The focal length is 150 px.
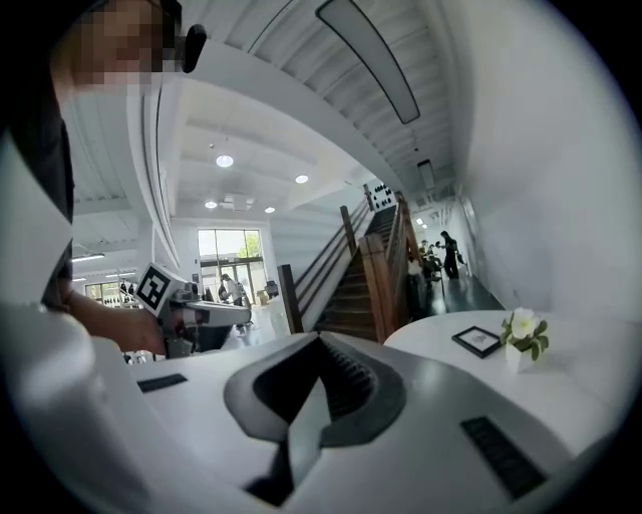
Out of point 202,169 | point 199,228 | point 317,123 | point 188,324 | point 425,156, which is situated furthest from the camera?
point 199,228

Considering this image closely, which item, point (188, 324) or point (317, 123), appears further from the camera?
point (317, 123)

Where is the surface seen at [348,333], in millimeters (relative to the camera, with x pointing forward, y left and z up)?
(1871, -333, -992)

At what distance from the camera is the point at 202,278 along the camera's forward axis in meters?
5.528

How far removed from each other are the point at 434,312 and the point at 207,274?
7930 millimetres

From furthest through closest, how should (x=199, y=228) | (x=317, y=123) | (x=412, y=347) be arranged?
(x=199, y=228) > (x=317, y=123) > (x=412, y=347)

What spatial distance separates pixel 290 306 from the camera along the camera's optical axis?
207.3 centimetres

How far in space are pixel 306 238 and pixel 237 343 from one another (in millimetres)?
2561

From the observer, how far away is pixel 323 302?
8.574 ft

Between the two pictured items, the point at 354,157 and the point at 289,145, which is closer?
the point at 354,157

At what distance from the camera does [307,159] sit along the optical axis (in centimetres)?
532.6

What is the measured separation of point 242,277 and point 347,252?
552.4cm

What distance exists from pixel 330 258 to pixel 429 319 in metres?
2.468

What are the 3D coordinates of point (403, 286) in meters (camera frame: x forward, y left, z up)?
(2.003, -1.152, -0.397)

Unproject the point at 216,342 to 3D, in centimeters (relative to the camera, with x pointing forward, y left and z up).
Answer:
(21.8, 19.3, -15.1)

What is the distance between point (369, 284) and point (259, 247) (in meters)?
7.318

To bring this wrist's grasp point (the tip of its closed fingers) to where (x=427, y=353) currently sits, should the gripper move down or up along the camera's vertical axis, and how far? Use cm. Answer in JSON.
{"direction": "down", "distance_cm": 26.3}

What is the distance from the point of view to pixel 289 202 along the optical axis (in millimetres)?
6895

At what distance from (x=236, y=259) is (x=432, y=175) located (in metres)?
7.801

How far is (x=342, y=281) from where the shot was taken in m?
3.003

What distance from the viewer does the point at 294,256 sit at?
2432 mm

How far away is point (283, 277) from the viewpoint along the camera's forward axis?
209.1 cm

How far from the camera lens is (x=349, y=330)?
1860 millimetres

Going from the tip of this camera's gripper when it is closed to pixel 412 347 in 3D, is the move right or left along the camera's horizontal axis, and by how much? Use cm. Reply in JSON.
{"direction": "right", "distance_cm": 33.2}

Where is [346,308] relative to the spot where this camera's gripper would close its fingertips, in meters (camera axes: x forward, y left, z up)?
(2.225, -0.376, -0.741)

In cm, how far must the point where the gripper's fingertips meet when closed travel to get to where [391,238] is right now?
186.5
